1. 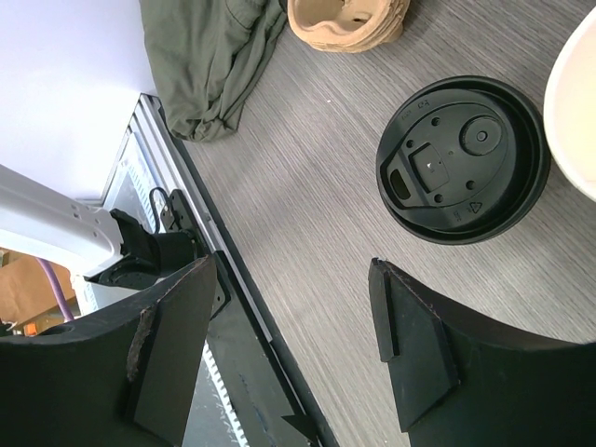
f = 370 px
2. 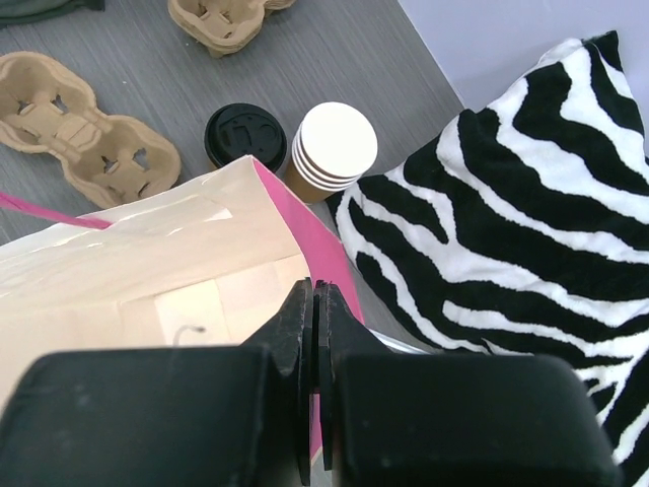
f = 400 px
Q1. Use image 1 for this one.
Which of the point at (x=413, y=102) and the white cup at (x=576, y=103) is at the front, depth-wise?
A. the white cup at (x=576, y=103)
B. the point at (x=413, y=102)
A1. A

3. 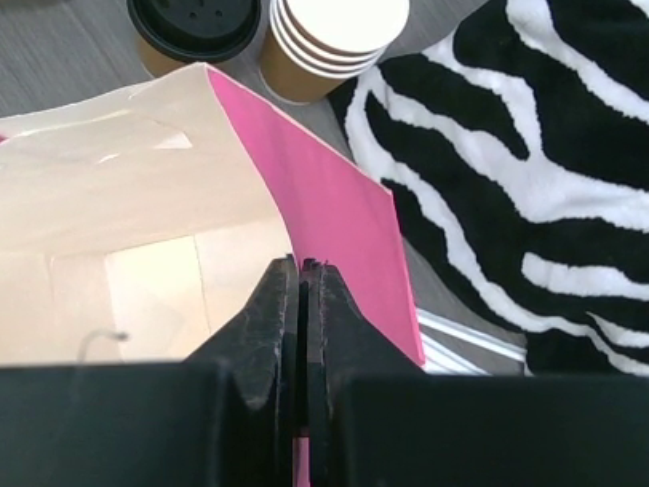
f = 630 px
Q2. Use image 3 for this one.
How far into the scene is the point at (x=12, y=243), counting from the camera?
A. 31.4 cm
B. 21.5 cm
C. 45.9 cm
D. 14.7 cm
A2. A

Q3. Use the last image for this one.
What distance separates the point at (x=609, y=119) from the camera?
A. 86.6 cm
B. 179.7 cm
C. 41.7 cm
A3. C

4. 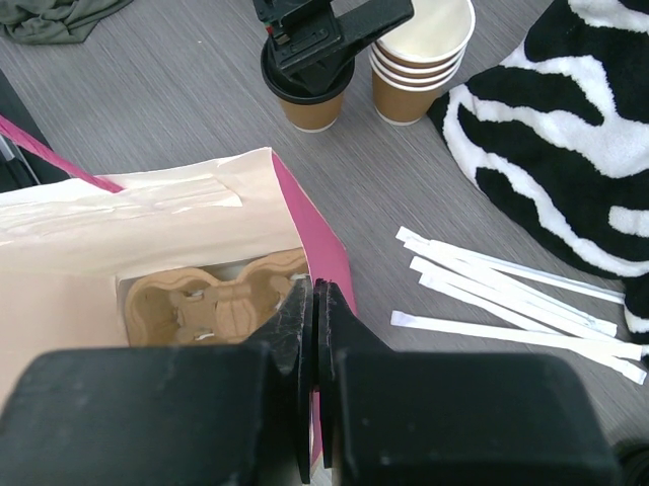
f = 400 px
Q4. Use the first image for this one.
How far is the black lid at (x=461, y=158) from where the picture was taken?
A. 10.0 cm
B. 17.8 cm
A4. B

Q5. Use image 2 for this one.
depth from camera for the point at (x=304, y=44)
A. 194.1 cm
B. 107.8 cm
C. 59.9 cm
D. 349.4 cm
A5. C

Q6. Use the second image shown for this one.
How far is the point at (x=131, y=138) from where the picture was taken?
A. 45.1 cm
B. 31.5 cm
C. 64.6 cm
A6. A

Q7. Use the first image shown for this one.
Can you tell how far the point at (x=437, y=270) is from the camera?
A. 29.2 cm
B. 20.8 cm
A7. A

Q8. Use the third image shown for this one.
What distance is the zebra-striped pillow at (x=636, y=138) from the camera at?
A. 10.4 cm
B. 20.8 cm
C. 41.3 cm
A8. C

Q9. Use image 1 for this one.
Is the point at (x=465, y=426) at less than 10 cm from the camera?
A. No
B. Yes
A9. B

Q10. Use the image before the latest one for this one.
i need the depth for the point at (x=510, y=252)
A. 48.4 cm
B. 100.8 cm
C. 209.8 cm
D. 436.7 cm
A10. A

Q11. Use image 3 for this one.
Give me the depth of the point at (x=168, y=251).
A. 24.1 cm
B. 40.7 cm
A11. B

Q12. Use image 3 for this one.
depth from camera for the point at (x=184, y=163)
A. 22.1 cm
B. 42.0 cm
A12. A

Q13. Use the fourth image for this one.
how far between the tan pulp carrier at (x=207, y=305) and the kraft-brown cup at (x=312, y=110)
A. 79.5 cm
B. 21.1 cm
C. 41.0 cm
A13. B

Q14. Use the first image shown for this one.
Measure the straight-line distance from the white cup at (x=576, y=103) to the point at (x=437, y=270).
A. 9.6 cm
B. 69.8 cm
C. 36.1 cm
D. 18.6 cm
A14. D

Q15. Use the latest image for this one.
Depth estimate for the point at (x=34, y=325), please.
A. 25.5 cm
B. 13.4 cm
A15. A

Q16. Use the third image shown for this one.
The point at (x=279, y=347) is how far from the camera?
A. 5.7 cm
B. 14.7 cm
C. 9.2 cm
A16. C

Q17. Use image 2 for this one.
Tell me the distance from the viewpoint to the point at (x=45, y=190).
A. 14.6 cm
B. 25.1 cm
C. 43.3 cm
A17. C

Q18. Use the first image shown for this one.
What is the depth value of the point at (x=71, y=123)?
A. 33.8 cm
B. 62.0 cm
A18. B

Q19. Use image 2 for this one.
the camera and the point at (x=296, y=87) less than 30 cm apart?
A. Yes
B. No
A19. B

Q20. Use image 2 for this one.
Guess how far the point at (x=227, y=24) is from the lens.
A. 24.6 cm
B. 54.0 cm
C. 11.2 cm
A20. B

